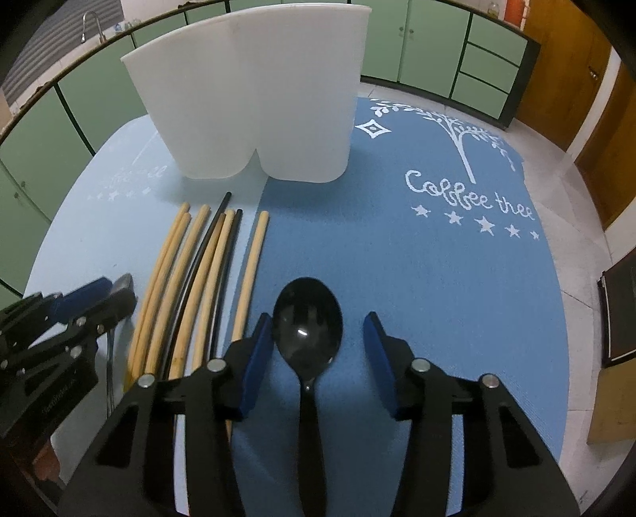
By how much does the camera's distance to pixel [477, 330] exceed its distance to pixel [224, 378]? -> About 5.0 cm
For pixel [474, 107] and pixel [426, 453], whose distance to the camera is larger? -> Pixel [474, 107]
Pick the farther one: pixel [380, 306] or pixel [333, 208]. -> Pixel [333, 208]
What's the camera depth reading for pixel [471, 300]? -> About 12.8 cm
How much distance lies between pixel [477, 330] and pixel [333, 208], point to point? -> About 12.2 cm
